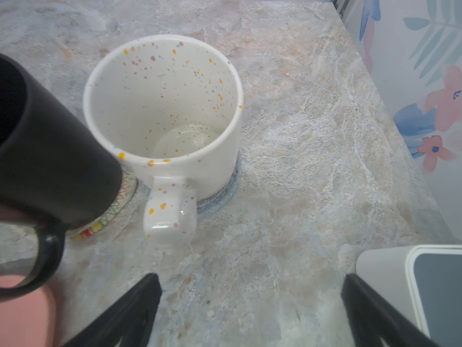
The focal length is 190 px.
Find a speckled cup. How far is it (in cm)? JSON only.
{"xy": [165, 114], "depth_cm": 18.4}
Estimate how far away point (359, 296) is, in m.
0.081
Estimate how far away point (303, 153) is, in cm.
23.2
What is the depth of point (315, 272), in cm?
18.6
